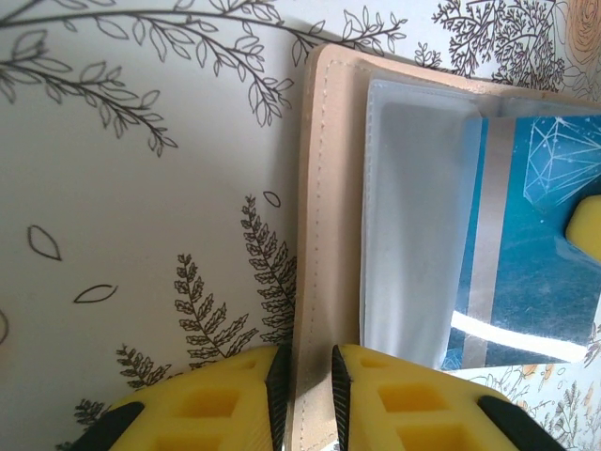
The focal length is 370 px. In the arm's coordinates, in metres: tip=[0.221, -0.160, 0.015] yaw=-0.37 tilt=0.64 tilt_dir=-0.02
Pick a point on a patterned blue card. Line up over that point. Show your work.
Patterned blue card: at (540, 235)
Where the gripper would land: (310, 359)
Error right in the image ≈ 0.085 m
Error up in the image ≈ 0.022 m
Image right, in the arm's axes = (cos(yaw), sin(yaw)) = (cos(-0.37), sin(-0.37)) = (0.932, -0.362)
Image up, in the arm's axes = (-sin(yaw), cos(yaw)) = (0.362, 0.932)
Move = error right × image right + error up × image up = 0.085 × (0.932, -0.362) + 0.022 × (0.362, 0.932) = (0.087, -0.010) m
Goal = tip + move = (0.221, -0.160) + (0.087, -0.010) = (0.308, -0.170) m
Distance to move = √(0.087² + (-0.010)²) = 0.088 m
Lined up before the move (within 0.02 m)? 0.088 ≥ 0.02, so no
